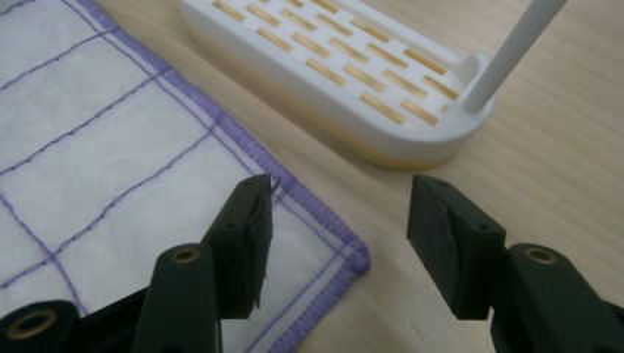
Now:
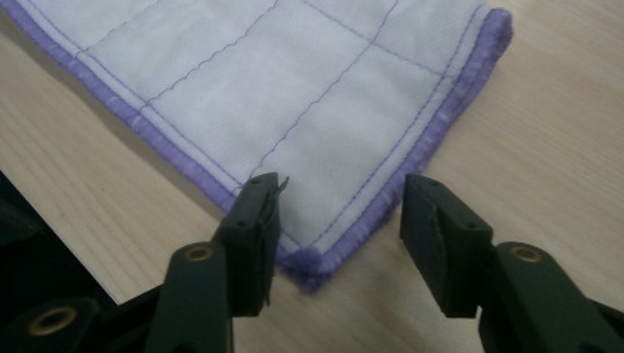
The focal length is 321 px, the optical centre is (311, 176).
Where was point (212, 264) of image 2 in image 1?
on the gripper
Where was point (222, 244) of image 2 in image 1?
on the gripper
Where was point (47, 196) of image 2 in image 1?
out of view
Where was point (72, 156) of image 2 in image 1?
out of view
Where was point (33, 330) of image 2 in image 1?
on the gripper
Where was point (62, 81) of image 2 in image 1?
out of view
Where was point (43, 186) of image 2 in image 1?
out of view
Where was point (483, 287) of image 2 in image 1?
on the gripper
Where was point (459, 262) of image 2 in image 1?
on the gripper
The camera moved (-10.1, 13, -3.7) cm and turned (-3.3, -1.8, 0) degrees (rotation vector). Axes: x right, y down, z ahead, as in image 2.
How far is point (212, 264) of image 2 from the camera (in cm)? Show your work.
Match in image 1: it moves with the camera, so can't triangulate
Estimated depth: about 6.1 cm
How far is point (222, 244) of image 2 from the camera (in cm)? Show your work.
Match in image 1: it moves with the camera, so can't triangulate
Estimated depth: about 6.7 cm
